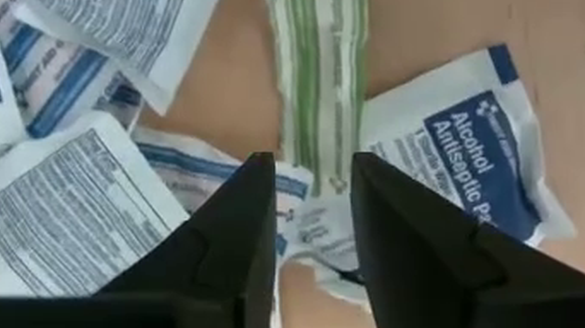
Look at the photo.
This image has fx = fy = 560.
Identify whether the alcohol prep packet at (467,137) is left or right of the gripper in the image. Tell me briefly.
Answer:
From what I can see, right.
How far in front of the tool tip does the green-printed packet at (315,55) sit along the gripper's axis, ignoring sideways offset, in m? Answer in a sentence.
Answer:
That'd be 0.035 m.
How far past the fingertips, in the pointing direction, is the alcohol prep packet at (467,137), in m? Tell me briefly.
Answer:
Estimated 0.026 m.
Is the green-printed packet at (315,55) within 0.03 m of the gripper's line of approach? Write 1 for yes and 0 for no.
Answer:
1
